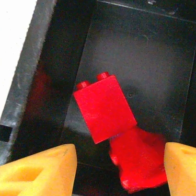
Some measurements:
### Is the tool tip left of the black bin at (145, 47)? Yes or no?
Yes.

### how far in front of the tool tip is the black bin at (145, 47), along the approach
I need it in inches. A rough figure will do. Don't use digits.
Four inches.

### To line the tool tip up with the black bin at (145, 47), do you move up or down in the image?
Up.

